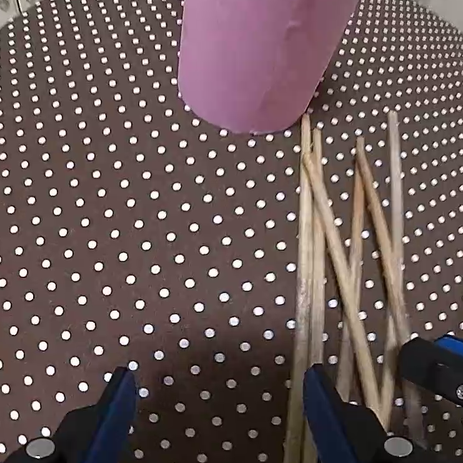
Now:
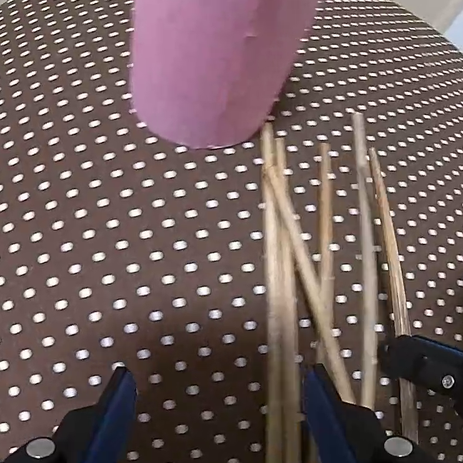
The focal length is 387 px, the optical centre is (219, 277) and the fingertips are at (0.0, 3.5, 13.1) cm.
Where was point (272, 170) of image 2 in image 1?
[309, 157]
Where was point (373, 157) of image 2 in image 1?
[406, 155]
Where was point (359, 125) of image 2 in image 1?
[394, 124]
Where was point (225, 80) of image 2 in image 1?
[268, 68]
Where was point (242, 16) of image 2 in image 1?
[286, 8]
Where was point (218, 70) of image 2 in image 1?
[261, 58]
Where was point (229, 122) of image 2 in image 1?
[270, 108]
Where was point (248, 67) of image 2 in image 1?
[290, 57]
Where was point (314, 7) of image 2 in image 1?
[356, 10]
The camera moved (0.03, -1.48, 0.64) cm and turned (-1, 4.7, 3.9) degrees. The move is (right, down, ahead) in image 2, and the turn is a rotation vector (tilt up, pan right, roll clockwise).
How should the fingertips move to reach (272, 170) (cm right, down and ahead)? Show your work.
In image 1: (309, 157)
Lens distortion: too large to triangulate
Estimated depth ~ 18.9 cm
Right of the camera ~ 2.7 cm
Down from the camera ~ -5.4 cm
From the fingertips = (right, down, depth) - fingertips = (2.7, -5.4, 18.9) - (0.0, 3.5, 13.1) = (2.7, -8.9, 5.8) cm
Is that point where the fingertips would close? no
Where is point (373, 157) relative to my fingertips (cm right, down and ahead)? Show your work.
In image 1: (406, 155)
Lens distortion: too large to triangulate
Estimated depth ~ 21.3 cm
Right of the camera ~ 9.3 cm
Down from the camera ~ -7.2 cm
From the fingertips = (right, down, depth) - fingertips = (9.3, -7.2, 21.3) - (0.0, 3.5, 13.1) = (9.3, -10.7, 8.2) cm
Is that point where the fingertips would close? no
